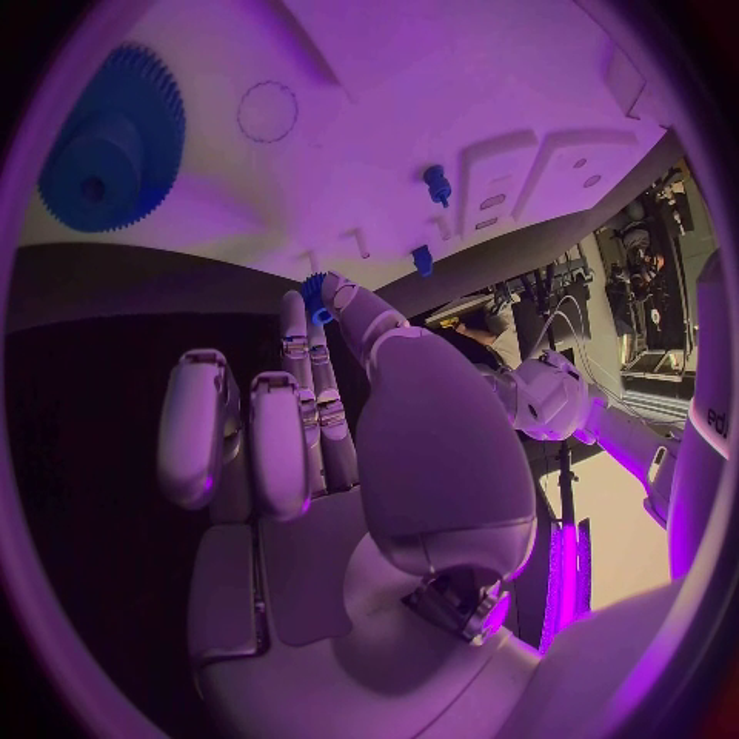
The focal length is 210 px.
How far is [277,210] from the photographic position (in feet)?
0.331

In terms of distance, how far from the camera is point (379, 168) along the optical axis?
96 mm

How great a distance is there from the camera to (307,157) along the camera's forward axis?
7.6 cm

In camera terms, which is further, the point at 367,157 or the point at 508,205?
the point at 508,205

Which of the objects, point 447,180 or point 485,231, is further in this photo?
point 485,231

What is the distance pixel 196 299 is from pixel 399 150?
0.193m

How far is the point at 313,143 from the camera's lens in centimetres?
7.1

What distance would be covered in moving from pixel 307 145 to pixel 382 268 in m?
0.173

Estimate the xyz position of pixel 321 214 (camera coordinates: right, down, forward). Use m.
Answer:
(-0.028, -0.080, 0.118)

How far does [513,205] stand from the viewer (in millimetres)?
144

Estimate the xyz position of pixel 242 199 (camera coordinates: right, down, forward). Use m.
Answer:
(-0.062, -0.070, 0.082)

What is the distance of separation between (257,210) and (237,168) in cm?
2.8

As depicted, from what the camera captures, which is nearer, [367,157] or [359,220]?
[367,157]

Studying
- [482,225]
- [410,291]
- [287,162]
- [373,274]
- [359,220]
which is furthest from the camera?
[410,291]

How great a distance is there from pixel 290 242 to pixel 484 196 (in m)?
0.151

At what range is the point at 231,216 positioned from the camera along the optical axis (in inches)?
3.49

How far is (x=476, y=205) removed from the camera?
0.135 m

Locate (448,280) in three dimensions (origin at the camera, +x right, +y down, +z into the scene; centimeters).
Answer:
(16.9, -14.1, 38.1)

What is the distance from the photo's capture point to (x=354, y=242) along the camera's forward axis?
16.4 centimetres

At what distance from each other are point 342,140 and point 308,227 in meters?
0.059

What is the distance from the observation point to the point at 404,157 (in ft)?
0.301

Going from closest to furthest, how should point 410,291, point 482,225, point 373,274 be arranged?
1. point 482,225
2. point 373,274
3. point 410,291

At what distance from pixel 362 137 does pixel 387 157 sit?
0.020m
